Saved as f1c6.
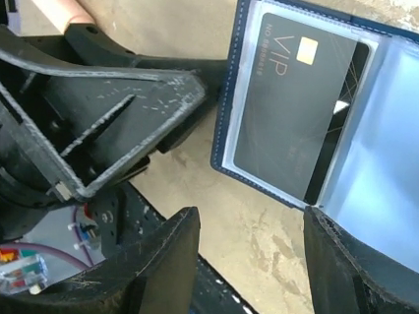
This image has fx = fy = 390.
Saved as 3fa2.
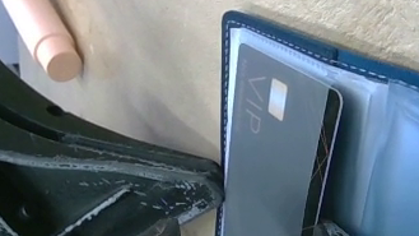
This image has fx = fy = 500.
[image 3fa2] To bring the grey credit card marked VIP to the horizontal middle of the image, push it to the left.
